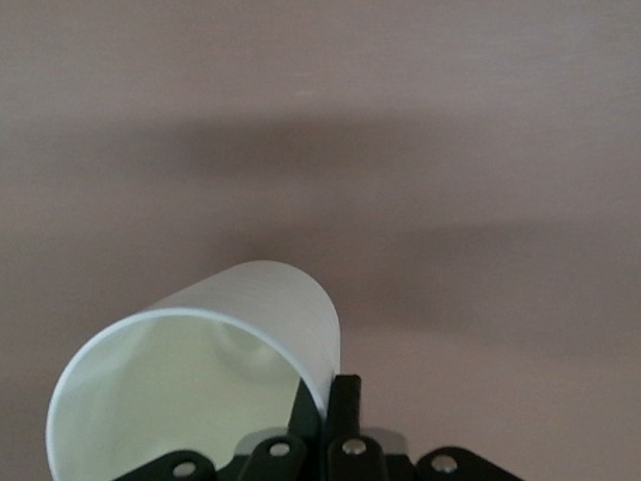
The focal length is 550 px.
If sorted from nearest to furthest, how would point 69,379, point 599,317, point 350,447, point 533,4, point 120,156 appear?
point 350,447, point 69,379, point 533,4, point 599,317, point 120,156

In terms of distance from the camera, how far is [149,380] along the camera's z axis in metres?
0.198

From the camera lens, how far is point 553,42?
239 mm

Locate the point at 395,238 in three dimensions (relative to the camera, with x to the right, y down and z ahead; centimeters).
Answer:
(3.8, -0.1, 27.5)

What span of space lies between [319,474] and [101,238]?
0.697 ft

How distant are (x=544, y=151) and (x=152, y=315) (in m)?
0.193

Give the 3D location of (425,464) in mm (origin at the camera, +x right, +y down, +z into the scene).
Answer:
(21, 45, 111)

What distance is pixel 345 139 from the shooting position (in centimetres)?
26.7

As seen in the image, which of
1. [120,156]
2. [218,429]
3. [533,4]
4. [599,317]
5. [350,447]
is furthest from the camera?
[120,156]

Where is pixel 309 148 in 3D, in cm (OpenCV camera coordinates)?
(-0.5, -4.6, 27.1)

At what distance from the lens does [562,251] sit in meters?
0.262

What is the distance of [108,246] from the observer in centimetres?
30.2

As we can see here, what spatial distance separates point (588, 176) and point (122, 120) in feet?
0.768

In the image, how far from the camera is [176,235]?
294mm

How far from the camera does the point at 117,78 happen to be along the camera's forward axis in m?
0.278

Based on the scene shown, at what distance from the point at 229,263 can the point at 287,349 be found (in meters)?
0.153

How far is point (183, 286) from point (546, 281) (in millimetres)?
189

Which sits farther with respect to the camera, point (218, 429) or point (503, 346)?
point (503, 346)

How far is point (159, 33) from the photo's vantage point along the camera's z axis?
0.882ft

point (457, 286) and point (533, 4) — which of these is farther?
point (457, 286)

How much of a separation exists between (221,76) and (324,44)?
0.054m

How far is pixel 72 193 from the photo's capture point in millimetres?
298

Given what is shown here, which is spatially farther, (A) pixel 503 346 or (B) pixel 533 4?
(A) pixel 503 346
